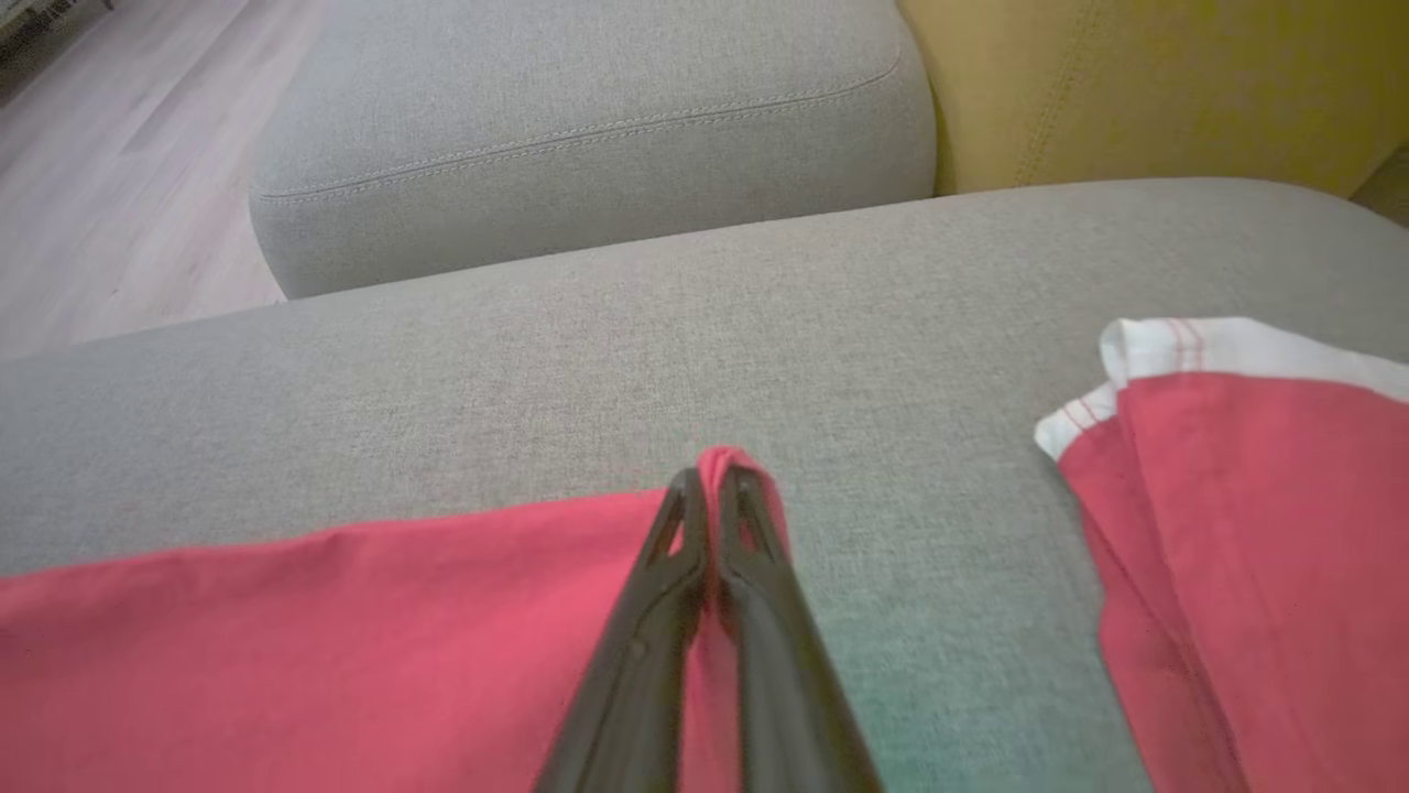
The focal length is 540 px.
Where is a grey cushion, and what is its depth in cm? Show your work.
Pixel: (501, 130)
Endpoints: (256, 159), (916, 53)
Size in pixels = sqrt((916 - 256)**2 + (159 - 53)**2) = 668 px
Physical size ~ 51.3 cm
Distance = focal length * physical size / size in pixels = 540 * 51.3 / 668 = 41.5 cm
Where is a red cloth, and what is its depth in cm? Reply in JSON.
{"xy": [1230, 455], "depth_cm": 12.1}
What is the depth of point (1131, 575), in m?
0.13
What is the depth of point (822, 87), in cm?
37.4
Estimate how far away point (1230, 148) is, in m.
0.33
